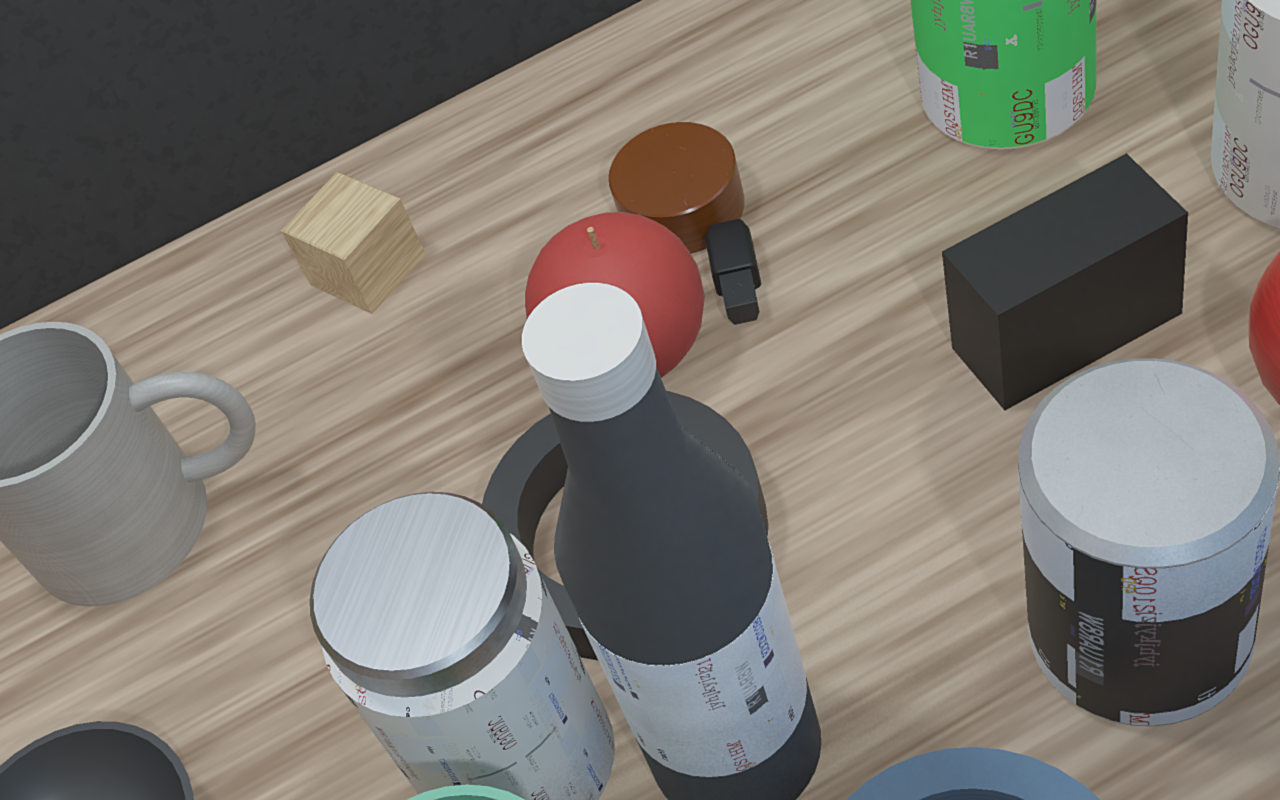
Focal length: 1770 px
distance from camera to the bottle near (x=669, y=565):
47 cm.
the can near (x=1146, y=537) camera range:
50 cm.
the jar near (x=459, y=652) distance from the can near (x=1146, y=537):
20 cm.
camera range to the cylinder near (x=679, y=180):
74 cm.
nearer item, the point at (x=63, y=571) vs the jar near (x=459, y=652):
The jar near (x=459, y=652).
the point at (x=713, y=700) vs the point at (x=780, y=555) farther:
The point at (x=780, y=555).
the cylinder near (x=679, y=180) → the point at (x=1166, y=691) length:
30 cm.
